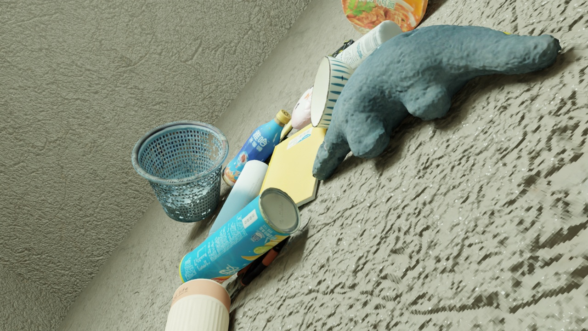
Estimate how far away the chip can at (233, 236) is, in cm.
60.9
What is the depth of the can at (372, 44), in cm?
76.4
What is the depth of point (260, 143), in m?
0.920
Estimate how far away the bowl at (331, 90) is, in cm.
69.6
